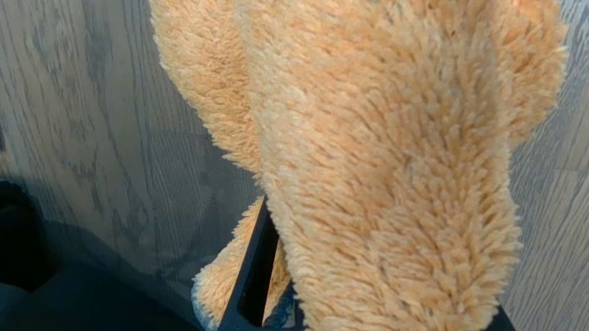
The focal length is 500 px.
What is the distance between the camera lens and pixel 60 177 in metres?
0.498

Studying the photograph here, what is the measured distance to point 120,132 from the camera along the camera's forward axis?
0.469 m

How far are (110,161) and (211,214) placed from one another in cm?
11.0

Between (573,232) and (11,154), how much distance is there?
54.9 centimetres

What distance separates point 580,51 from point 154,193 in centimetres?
39.7

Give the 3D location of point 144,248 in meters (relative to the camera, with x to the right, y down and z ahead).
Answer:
(-0.159, 0.088, 0.522)

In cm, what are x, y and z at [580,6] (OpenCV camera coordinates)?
(21.6, -12.1, 37.2)

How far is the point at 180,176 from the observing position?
0.480 m

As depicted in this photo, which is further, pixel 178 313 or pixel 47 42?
pixel 178 313

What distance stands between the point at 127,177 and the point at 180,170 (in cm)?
5.6

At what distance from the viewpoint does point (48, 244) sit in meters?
0.536

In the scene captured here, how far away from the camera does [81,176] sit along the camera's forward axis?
49.4 cm

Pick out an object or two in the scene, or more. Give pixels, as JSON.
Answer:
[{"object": "fluffy mustard-tan cloth", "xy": [382, 142]}]

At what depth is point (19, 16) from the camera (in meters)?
0.432

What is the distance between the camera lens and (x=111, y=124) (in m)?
0.466

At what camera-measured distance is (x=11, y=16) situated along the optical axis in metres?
0.433

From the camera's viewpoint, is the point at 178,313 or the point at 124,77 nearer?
the point at 124,77
